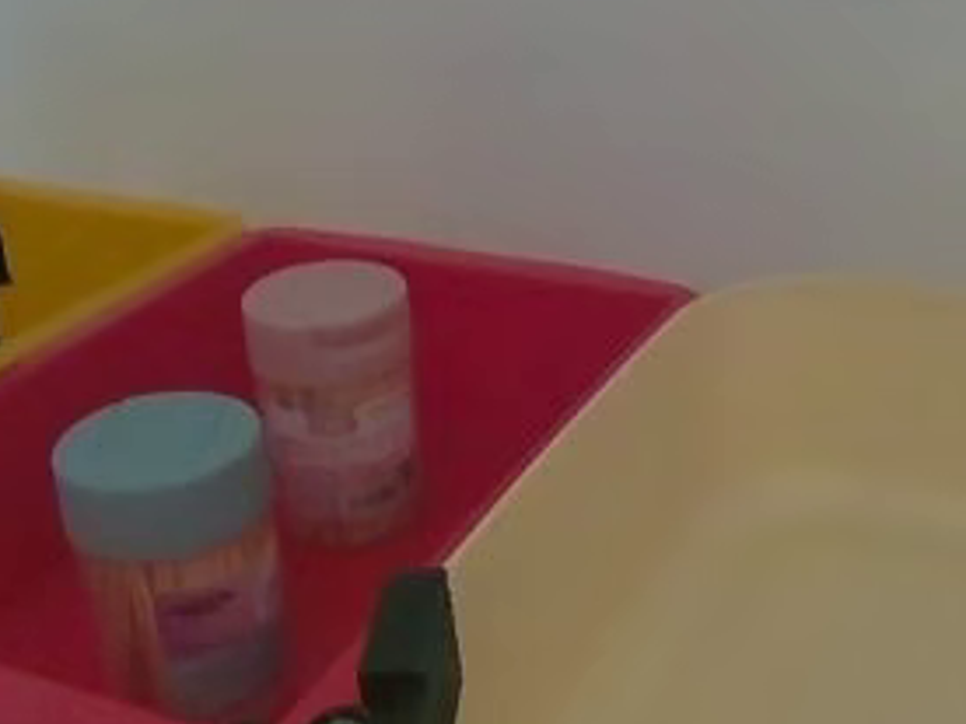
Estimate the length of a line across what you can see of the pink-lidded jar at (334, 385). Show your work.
True size ≈ 8.8 cm
Edge pixels: (321, 262), (352, 543)
Size in the image = √((352 - 321)² + (543 - 262)²) = 283 px
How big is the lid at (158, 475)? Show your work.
True size ≈ 4.8 cm
Edge pixels: (54, 475), (267, 475)
Size in the image = 267 - 54 = 213 px
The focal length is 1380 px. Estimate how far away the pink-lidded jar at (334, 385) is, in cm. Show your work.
Depth = focal length · true size / size in the image = 1380 · 8.8 / 283 = 42.9 cm
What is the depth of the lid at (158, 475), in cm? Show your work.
Depth = focal length · true size / size in the image = 1380 · 4.8 / 213 = 31.1 cm
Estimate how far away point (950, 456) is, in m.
0.447
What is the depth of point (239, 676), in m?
0.346
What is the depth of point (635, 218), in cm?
53.1
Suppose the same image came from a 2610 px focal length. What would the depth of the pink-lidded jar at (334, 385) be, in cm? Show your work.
Depth = focal length · true size / size in the image = 2610 · 8.8 / 283 = 81.2 cm
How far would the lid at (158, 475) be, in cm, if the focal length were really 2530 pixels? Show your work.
Depth = focal length · true size / size in the image = 2530 · 4.8 / 213 = 57.0 cm
